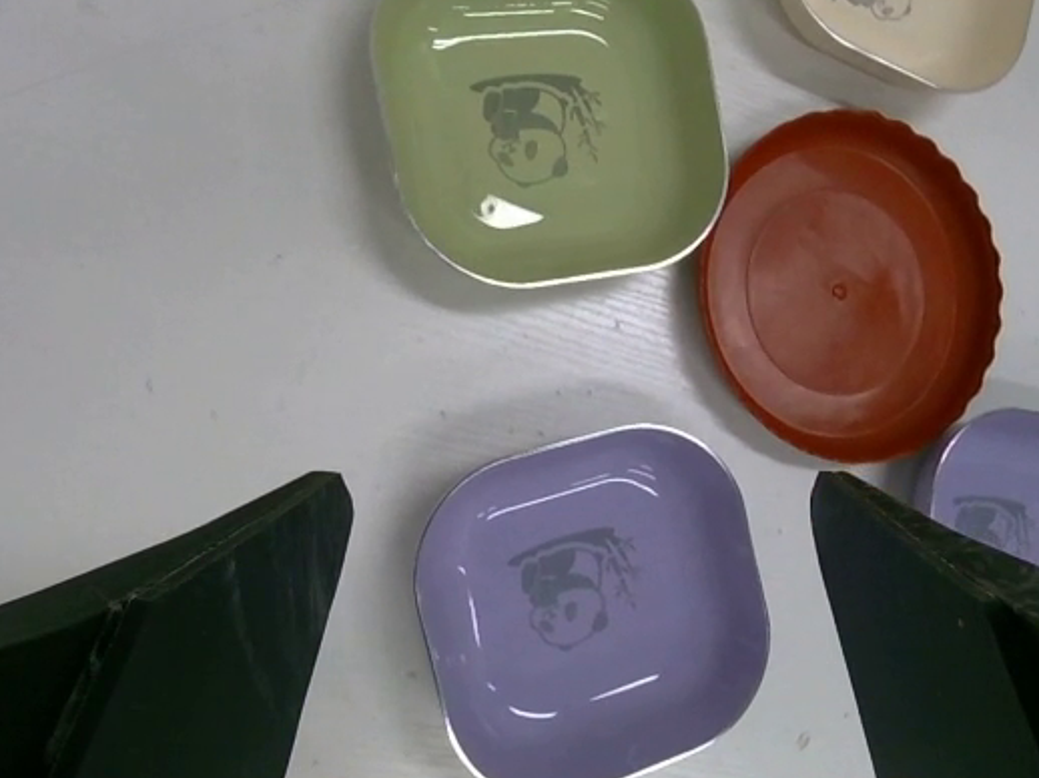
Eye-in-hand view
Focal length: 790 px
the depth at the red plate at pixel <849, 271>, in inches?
About 15.7 in.

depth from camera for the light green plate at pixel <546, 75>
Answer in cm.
About 35.2 cm.

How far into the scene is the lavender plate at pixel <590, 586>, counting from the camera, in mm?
About 355 mm.

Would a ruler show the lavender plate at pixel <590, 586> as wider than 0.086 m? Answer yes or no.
Yes.

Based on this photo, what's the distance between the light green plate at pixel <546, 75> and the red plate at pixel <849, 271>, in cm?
About 17.7 cm.

